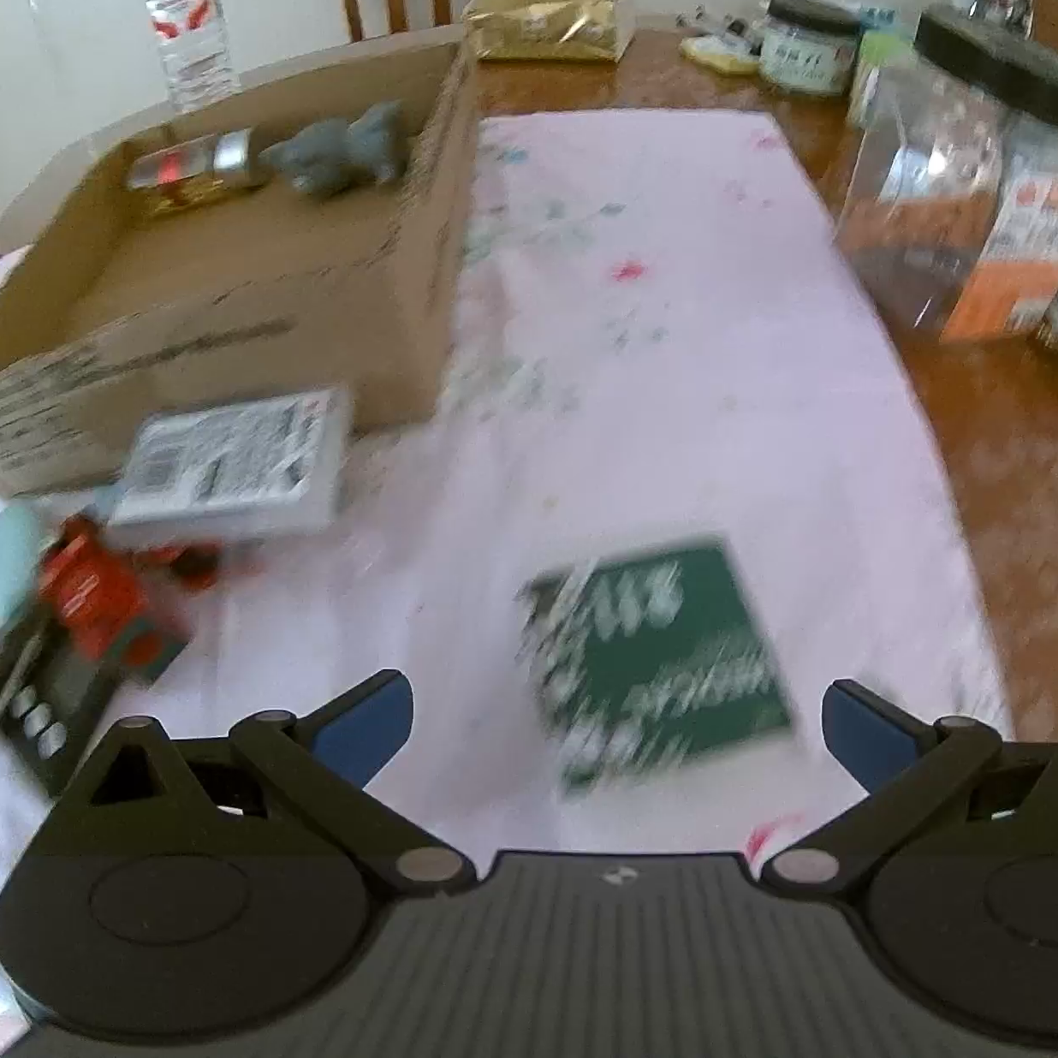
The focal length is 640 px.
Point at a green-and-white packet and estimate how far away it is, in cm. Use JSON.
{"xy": [666, 664], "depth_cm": 14.5}
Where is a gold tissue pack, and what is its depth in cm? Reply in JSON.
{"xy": [548, 22], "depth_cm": 38.2}
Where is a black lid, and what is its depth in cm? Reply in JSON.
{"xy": [1017, 71], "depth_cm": 14.8}
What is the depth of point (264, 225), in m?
0.28
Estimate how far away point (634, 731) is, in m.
0.14
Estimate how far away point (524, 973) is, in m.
0.04
